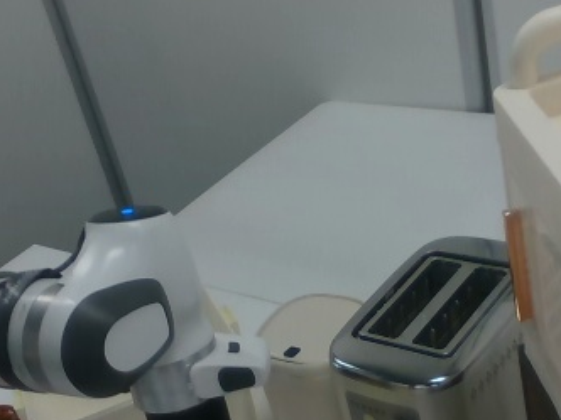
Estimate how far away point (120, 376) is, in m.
0.814
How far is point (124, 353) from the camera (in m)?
0.813
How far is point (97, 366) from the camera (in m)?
0.799
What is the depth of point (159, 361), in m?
0.886
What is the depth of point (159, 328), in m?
0.842
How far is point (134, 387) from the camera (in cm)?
90.9
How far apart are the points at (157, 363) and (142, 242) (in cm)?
11.2
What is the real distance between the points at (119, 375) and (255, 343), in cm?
16.3
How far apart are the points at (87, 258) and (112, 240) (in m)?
0.026
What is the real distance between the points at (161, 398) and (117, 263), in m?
0.138
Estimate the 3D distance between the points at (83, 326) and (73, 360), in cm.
2.7
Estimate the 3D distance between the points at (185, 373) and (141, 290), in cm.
9.9
